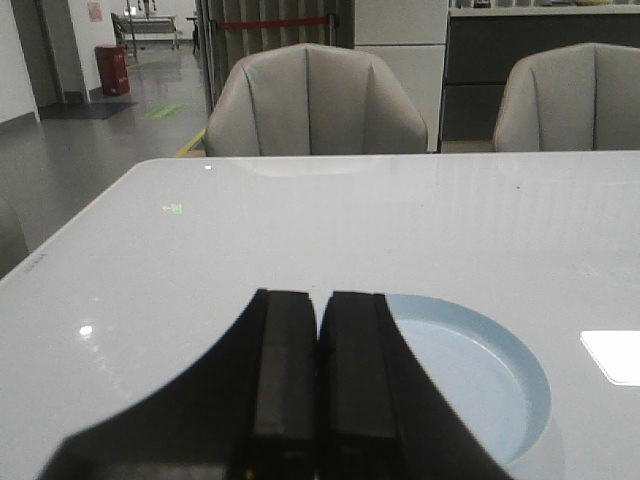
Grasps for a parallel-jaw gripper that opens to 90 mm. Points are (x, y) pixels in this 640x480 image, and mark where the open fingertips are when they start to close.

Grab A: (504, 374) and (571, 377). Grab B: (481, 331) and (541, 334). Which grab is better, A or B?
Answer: A

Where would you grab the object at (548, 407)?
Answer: [[483, 351], [533, 343]]

